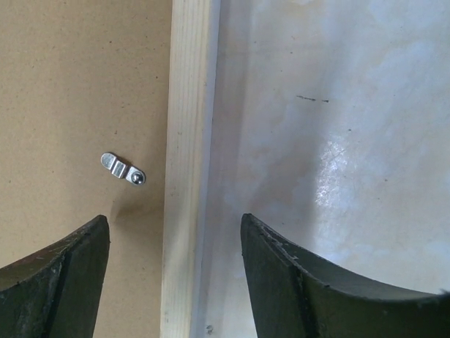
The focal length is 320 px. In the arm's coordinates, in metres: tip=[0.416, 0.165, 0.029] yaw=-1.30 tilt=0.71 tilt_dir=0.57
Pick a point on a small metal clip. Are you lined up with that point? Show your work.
Small metal clip: pixel (125, 171)
Where the gripper would land if it went straight down: (179, 216)
Error right in the image: about -0.027 m
Error up in the image: about 0.021 m
Image right, in the arm's axes = (cos(yaw), sin(yaw)) = (cos(-1.30), sin(-1.30)) = (0.267, -0.964)
Image up, in the arm's axes = (-sin(yaw), cos(yaw)) = (0.964, 0.267)
Move = error right * image right + error up * image up = -0.027 * (0.267, -0.964) + 0.021 * (0.964, 0.267) = (0.013, 0.032) m
Target = tip + move = (0.416, 0.165) + (0.013, 0.032) = (0.429, 0.197) m
Distance to move = sqrt(0.013^2 + 0.032^2) = 0.035 m
Lined up (within 0.02 m)? 0.035 >= 0.02, so no
